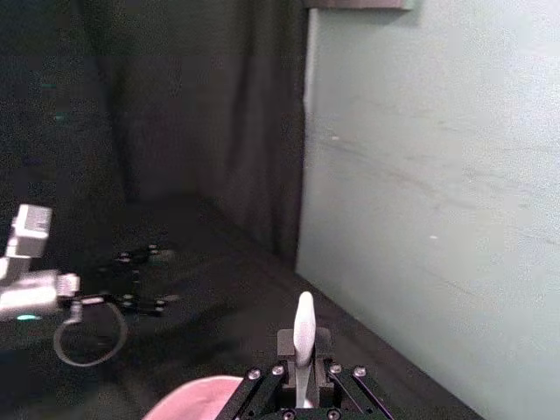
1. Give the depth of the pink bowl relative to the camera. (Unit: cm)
40.9
